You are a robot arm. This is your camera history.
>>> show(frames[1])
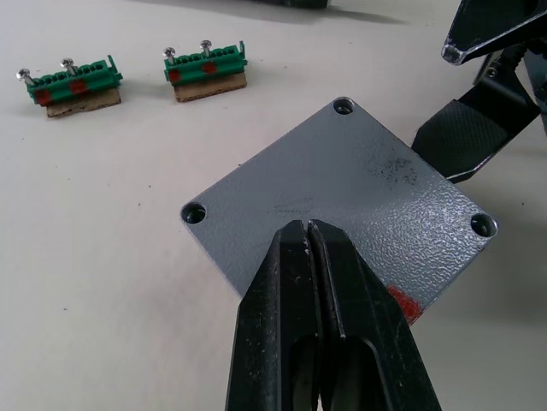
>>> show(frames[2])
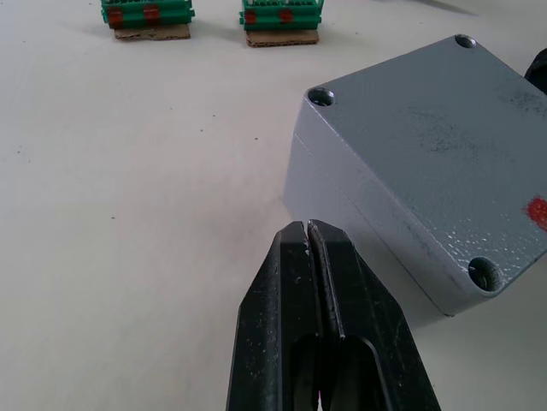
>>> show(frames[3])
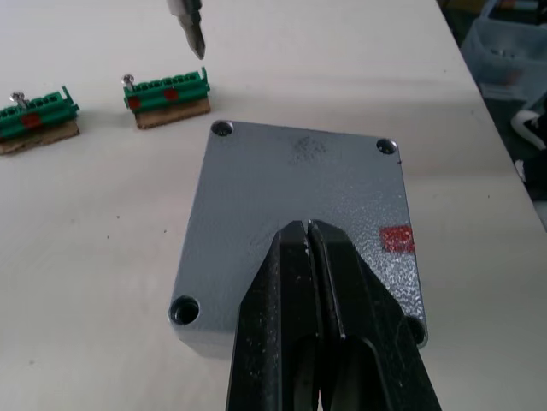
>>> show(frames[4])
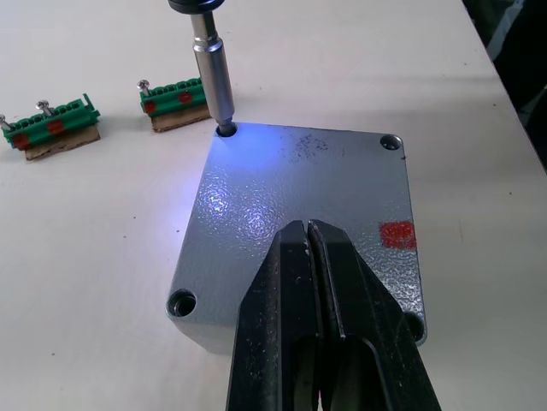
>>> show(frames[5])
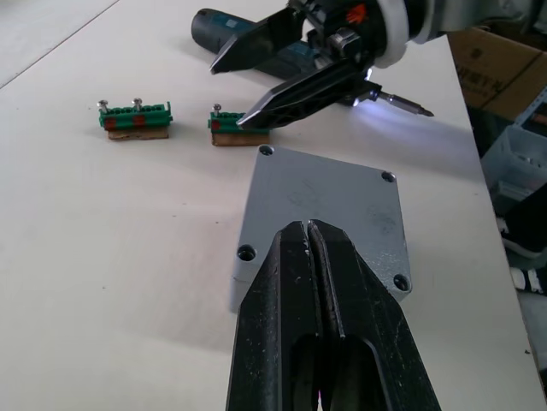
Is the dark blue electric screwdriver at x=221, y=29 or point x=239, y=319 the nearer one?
Point x=239, y=319
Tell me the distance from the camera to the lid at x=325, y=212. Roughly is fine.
Approximately 0.15 m
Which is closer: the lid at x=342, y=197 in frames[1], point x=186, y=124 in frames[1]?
The lid at x=342, y=197 in frames[1]
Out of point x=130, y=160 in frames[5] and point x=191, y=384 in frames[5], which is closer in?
Point x=191, y=384 in frames[5]
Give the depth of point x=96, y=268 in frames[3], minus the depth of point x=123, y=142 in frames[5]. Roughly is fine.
-0.09 m
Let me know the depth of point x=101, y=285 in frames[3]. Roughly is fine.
Approximately 0.15 m
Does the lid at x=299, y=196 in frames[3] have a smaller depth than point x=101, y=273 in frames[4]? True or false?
True
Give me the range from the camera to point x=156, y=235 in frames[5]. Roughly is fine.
Approximately 0.20 m
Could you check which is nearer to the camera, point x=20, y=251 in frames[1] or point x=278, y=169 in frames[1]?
Point x=278, y=169 in frames[1]
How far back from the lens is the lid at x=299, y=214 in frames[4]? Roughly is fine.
Approximately 0.11 m
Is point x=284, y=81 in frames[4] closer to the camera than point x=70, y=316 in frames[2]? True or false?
False
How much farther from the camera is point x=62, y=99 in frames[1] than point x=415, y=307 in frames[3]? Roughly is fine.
0.10 m
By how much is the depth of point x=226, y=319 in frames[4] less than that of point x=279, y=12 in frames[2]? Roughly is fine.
0.10 m
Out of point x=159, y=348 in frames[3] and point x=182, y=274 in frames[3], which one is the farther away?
Point x=159, y=348 in frames[3]
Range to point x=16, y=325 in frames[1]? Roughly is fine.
Approximately 0.14 m
